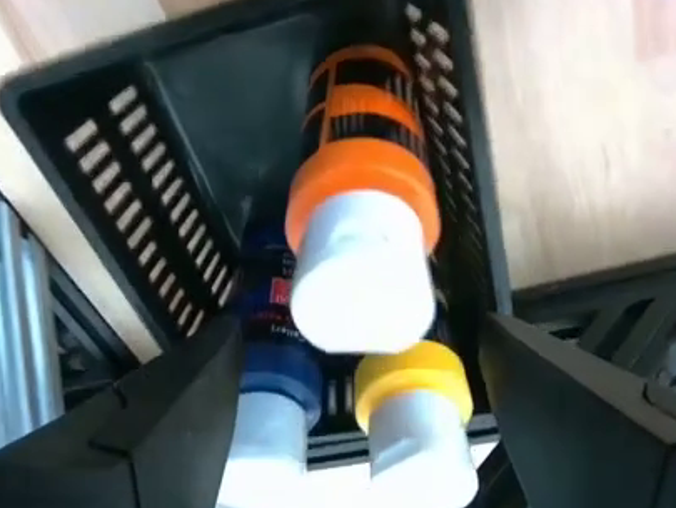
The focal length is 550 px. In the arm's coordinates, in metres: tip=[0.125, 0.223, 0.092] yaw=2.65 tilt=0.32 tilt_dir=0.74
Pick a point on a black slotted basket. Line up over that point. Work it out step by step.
Black slotted basket: pixel (144, 189)
Going straight down, the gripper lands at: (376, 345)
Offset right in the image ≈ -0.075 m
Offset up in the image ≈ -0.008 m (measured in the arm's xy plane; from this camera angle, the point appears above the landing spot)
Image right, in the arm's axes = (cos(yaw), sin(yaw)) = (cos(2.65), sin(2.65)) = (-0.882, 0.472)
Image up, in the arm's axes = (-sin(yaw), cos(yaw)) = (-0.472, -0.882)
Move = offset right * image right + offset up * image up = -0.075 * (-0.882, 0.472) + (-0.008) * (-0.472, -0.882) = (0.070, -0.028) m
New position = tip + move = (0.125, 0.223) + (0.070, -0.028) = (0.195, 0.195) m
Length of the move = sqrt(0.070^2 + (-0.028)^2) = 0.075 m
Lined up already (within 0.02 m)? 0.075 >= 0.02, so no
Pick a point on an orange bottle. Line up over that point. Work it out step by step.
Orange bottle: pixel (368, 156)
Going straight down, the gripper lands at: (376, 345)
Offset right in the image ≈ -0.004 m
Offset up in the image ≈ 0.026 m
Image right, in the arm's axes = (cos(yaw), sin(yaw)) = (cos(2.65), sin(2.65)) = (-0.882, 0.472)
Image up, in the arm's axes = (-sin(yaw), cos(yaw)) = (-0.472, -0.882)
Move = offset right * image right + offset up * image up = -0.004 * (-0.882, 0.472) + 0.026 * (-0.472, -0.882) = (-0.009, -0.025) m
New position = tip + move = (0.125, 0.223) + (-0.009, -0.025) = (0.116, 0.198) m
Length of the move = sqrt((-0.009)^2 + (-0.025)^2) = 0.027 m
Lined up already (within 0.02 m)? 0.027 >= 0.02, so no
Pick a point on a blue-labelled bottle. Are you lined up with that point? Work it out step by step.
Blue-labelled bottle: pixel (267, 316)
Going straight down, the gripper lands at: (376, 345)
Offset right in the image ≈ -0.033 m
Offset up in the image ≈ -0.038 m (measured in the arm's xy plane; from this camera angle, the point appears above the landing spot)
Image right, in the arm's axes = (cos(yaw), sin(yaw)) = (cos(2.65), sin(2.65)) = (-0.882, 0.472)
Image up, in the arm's axes = (-sin(yaw), cos(yaw)) = (-0.472, -0.882)
Move = offset right * image right + offset up * image up = -0.033 * (-0.882, 0.472) + (-0.038) * (-0.472, -0.882) = (0.047, 0.018) m
New position = tip + move = (0.125, 0.223) + (0.047, 0.018) = (0.172, 0.241) m
Length of the move = sqrt(0.047^2 + 0.018^2) = 0.050 m
Lined up (within 0.02 m)? 0.050 >= 0.02, so no
